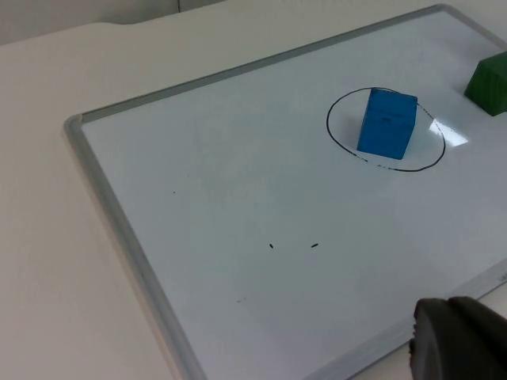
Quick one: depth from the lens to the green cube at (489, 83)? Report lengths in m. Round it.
about 0.57 m

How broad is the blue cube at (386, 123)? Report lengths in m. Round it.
about 0.05 m

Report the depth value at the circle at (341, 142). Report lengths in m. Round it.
about 0.55 m

